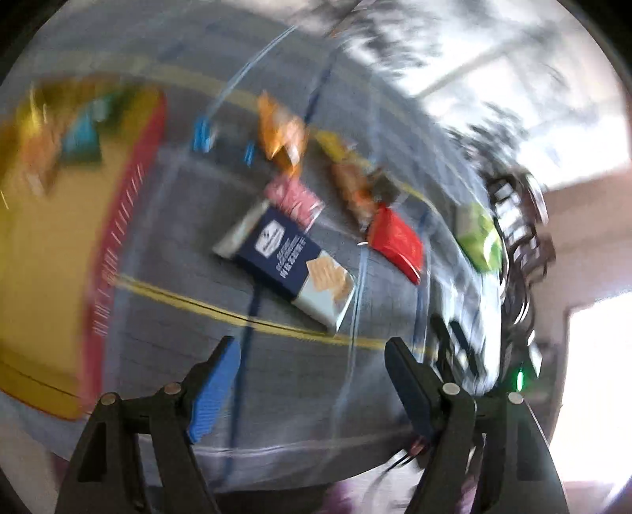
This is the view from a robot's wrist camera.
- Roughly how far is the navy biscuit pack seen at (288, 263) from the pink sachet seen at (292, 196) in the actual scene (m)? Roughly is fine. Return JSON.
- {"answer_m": 0.06}
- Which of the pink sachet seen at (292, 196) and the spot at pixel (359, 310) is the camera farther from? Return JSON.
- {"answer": "spot at pixel (359, 310)"}
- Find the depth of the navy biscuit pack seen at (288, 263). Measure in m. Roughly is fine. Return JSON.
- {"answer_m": 0.19}
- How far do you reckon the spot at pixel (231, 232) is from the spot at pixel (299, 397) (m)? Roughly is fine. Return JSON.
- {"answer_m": 0.15}
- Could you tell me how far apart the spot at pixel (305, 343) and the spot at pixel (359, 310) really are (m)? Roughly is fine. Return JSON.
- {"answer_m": 0.07}
